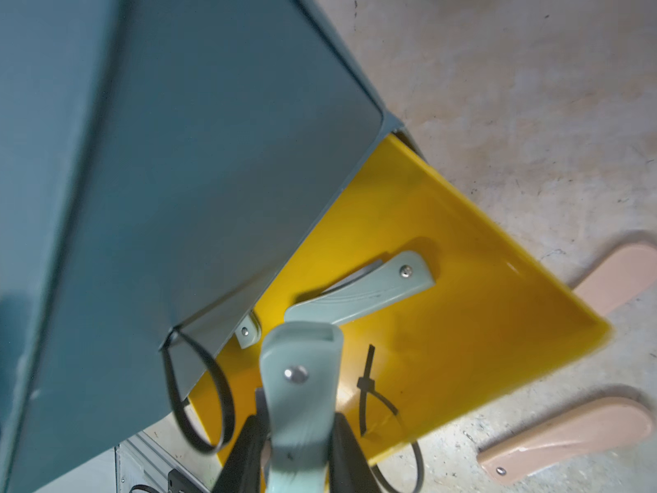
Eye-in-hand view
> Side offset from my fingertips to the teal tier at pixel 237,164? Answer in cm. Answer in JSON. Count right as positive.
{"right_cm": -1.3}
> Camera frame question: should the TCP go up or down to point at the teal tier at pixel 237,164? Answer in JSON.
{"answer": "up"}
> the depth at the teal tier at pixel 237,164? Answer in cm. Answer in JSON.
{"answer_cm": 5.8}
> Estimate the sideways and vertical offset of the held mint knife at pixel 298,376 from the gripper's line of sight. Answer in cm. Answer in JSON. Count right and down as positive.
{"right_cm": 0.0, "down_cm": -2.6}
